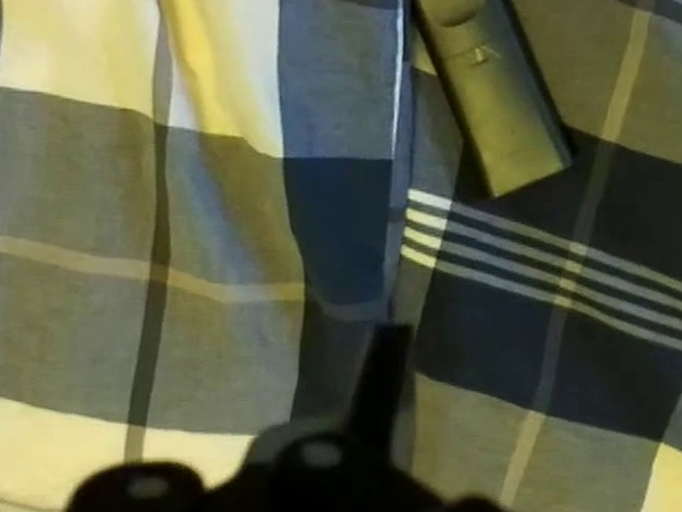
What depth would a depth sensor at the camera report for point x=439, y=387?
(a) 0.297 m (b) 0.165 m (c) 0.535 m (d) 0.962 m
c
Range to the remote seen at x=484, y=44?
(a) 0.732 m (b) 0.485 m (c) 1.105 m
b
Estimate depth: point x=410, y=494.
(a) 0.151 m (b) 0.105 m (c) 0.073 m
b
How far from the camera would you say point x=482, y=145 is?
(a) 0.812 m (b) 0.499 m
b
